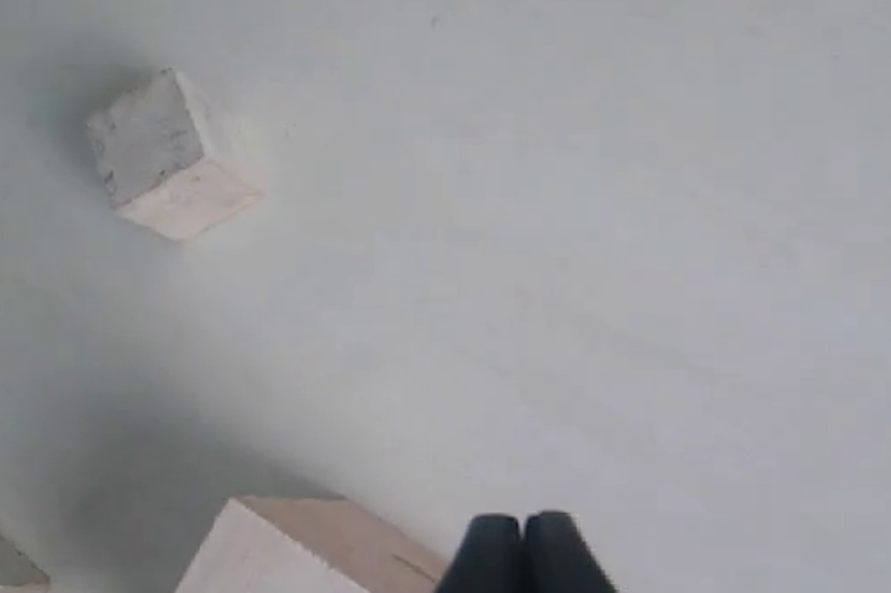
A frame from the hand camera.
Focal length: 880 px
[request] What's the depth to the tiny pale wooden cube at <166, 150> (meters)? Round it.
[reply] 0.31
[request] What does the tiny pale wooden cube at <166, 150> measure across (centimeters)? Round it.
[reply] 5
